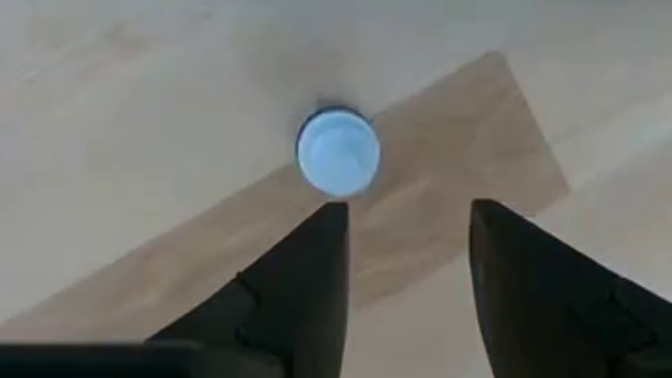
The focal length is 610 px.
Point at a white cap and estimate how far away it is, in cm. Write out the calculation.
Position in the image: (336, 144)
Opposite edges: (297, 153), (378, 153)
Size in pixels = 378 - 297 = 81 px
Real size: about 1.8 cm
Depth = focal length * real size / size in pixels = 610 * 1.8 / 81 = 13.6 cm
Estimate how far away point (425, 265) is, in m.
0.17
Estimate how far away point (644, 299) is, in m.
0.07
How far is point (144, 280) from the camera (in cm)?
16.6
